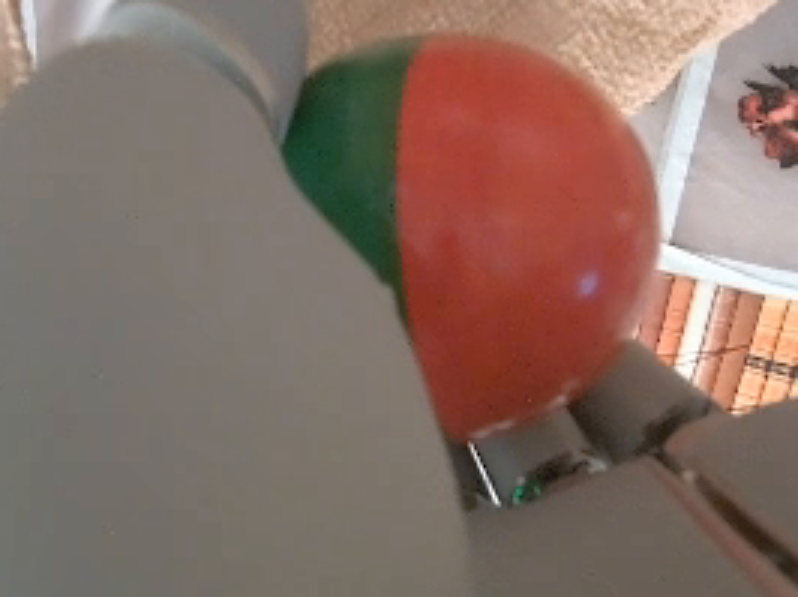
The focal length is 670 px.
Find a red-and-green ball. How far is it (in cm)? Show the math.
Location: (463, 151)
Edges: (396, 44), (594, 376)
Span in the image = √((594 - 396)² + (376 - 44)²) = 387 px
True span ≈ 5.3 cm
Depth = focal length × true span / span in the image = 670 × 5.3 / 387 = 9.2 cm
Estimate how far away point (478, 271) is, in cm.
8.8
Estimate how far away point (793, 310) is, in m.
0.451
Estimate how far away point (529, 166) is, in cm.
9.0
